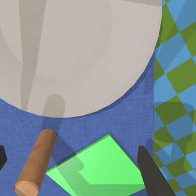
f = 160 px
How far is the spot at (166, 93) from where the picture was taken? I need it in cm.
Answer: Relative to the camera, the spot at (166, 93) sits at a depth of 16.9 cm.
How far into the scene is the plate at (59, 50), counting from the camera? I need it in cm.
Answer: The estimated depth of the plate at (59, 50) from the camera is 14.4 cm.
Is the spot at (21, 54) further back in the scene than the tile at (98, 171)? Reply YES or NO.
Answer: NO
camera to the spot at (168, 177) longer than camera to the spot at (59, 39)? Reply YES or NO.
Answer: YES
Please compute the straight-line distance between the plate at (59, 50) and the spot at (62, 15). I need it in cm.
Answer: Measured in 3D, the distance from the plate at (59, 50) to the spot at (62, 15) is 2.9 cm.
